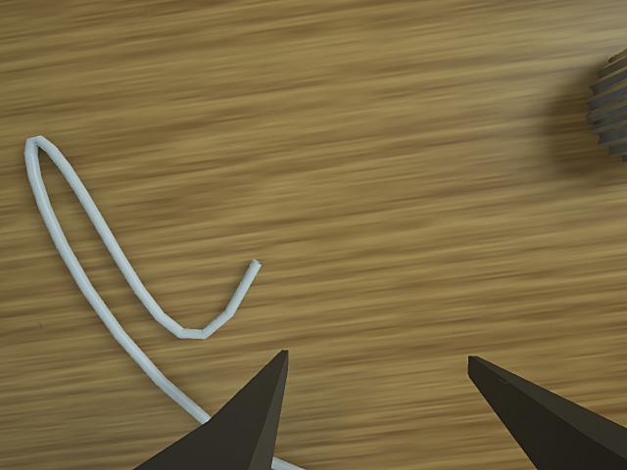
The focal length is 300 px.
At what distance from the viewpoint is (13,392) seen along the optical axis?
5.12 inches

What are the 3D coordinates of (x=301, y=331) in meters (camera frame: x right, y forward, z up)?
(-0.005, 0.126, -0.041)

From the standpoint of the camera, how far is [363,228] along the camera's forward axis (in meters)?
0.123

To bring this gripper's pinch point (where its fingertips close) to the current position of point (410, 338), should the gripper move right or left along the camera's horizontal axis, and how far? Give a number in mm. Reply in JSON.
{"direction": "right", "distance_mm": 19}

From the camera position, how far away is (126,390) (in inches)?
5.08

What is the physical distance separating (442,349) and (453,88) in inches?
4.19

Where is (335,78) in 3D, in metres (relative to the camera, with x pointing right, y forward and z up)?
(0.009, 0.119, 0.062)

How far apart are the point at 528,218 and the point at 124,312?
0.172 m

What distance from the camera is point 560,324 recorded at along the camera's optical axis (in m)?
0.124

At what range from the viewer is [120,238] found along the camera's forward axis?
125mm

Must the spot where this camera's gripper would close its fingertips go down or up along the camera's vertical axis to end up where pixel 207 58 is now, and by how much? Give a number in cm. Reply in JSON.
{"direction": "up", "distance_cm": 11.4}

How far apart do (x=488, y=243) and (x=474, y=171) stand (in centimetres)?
3.0

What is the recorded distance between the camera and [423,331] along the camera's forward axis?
0.412ft

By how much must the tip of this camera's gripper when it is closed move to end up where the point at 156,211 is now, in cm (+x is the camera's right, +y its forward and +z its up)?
(-8.7, 2.0, 5.3)

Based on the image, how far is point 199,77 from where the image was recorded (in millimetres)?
120

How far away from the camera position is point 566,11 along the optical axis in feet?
0.382

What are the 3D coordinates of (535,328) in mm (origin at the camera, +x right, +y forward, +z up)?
(93, 125, -39)

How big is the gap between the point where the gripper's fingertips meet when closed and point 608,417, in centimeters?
11.1

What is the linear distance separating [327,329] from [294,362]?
0.80 inches

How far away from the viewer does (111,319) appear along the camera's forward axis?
0.406 feet

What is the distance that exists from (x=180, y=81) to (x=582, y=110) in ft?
0.527

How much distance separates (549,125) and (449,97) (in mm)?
41
